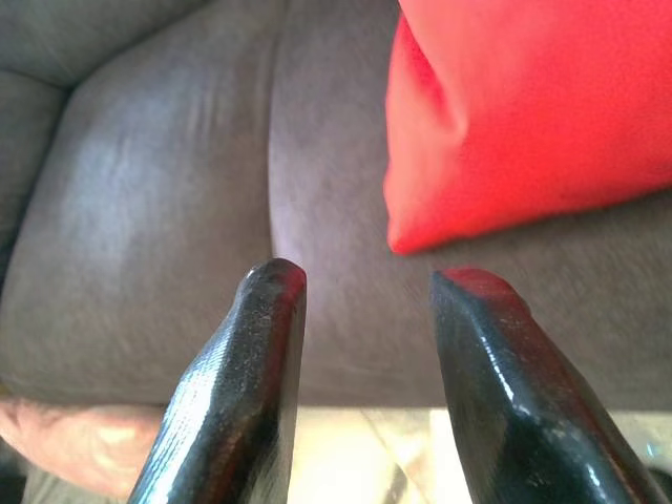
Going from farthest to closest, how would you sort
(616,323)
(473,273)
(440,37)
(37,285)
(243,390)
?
(37,285) > (616,323) > (440,37) > (473,273) > (243,390)

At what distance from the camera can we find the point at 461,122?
209 millimetres

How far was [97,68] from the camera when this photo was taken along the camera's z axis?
0.792m

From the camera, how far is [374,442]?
0.771m

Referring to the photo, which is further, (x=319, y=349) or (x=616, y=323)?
(x=319, y=349)

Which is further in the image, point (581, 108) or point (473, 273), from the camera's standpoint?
point (581, 108)

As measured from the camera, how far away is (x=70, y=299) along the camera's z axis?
1.701ft

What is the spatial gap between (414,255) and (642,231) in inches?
5.60

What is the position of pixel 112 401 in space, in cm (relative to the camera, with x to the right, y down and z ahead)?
(-31.2, 20.6, 58.2)

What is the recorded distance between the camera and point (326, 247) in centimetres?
36.7

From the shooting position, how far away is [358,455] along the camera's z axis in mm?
777

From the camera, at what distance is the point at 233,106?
479mm

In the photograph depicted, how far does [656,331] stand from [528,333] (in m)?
0.249

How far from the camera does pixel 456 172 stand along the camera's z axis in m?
0.226

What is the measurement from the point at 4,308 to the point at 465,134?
0.685 m

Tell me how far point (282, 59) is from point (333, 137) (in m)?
0.152

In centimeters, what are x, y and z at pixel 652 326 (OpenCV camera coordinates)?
(18.9, 4.5, 25.5)

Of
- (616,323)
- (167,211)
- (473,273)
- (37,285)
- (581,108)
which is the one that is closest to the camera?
(473,273)

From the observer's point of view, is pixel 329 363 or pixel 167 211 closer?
pixel 329 363

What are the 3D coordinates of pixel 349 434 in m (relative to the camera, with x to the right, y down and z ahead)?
(0.018, 0.342, 0.797)

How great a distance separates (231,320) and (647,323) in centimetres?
27.8

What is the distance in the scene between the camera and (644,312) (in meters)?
0.255

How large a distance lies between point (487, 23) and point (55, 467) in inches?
35.53
